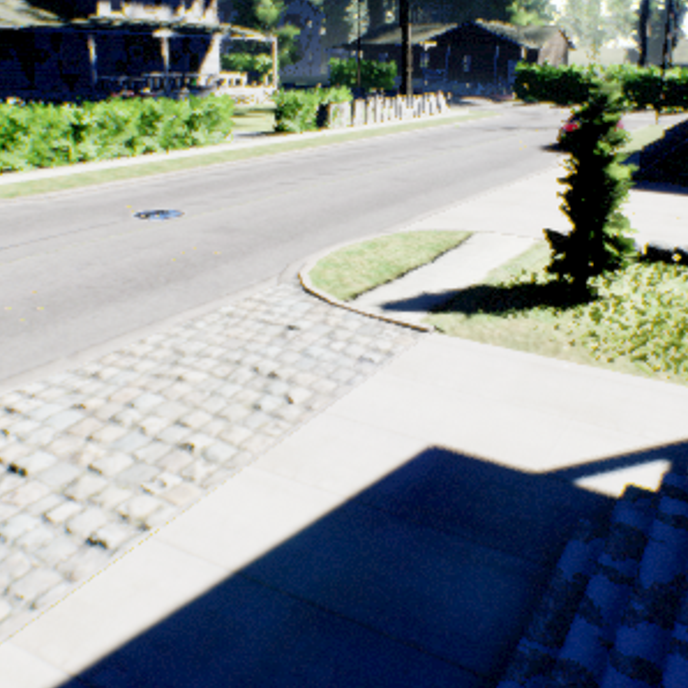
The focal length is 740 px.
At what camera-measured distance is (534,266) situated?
13779 mm

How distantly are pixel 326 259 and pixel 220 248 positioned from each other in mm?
2422

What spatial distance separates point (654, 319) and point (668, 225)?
7.22 metres

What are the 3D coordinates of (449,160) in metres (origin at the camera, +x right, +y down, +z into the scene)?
(3.95, -6.85, 26.46)

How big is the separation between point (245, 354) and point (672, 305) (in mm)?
6882

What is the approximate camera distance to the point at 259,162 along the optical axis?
2547 cm

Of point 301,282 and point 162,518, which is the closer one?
point 162,518

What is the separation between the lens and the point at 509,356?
9.84 m

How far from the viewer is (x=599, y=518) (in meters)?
6.56

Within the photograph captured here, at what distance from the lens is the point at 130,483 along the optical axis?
7.22m

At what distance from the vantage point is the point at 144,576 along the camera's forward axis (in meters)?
6.10

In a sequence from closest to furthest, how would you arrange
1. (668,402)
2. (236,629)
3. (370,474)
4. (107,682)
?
(107,682)
(236,629)
(370,474)
(668,402)

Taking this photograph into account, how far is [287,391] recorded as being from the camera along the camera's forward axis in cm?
892

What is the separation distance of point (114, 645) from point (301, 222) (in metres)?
12.5

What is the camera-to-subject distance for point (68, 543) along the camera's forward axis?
254 inches

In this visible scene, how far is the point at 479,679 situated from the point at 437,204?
1518 centimetres

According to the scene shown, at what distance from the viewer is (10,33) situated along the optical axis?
129 ft

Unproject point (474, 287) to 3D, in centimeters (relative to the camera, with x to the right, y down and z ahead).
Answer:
(224, -99, 1227)

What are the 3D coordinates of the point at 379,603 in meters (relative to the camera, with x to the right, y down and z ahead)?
(0.30, 1.87, 5.72)

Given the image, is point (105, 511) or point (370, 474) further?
point (370, 474)

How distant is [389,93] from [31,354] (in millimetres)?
41678

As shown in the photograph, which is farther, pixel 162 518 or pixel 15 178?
pixel 15 178

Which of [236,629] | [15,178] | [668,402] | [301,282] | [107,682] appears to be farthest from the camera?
[15,178]
